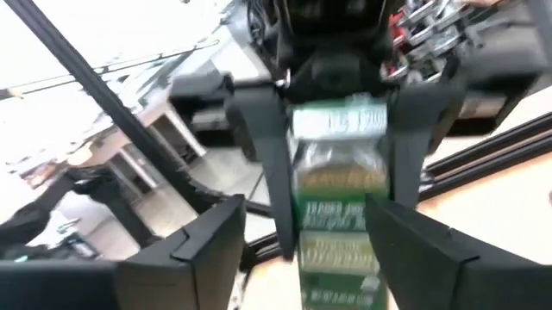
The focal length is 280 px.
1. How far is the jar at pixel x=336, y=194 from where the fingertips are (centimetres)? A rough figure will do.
2 cm.
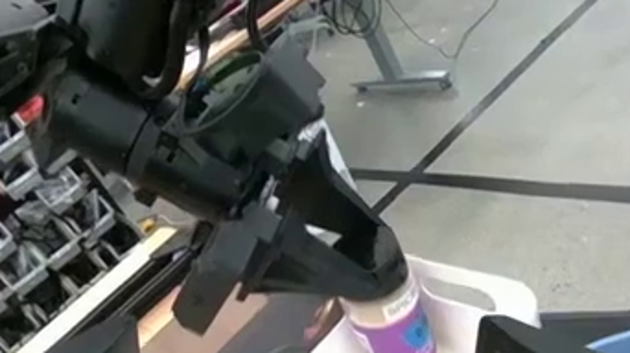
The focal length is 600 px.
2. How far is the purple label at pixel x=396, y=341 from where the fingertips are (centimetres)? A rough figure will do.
27 cm.
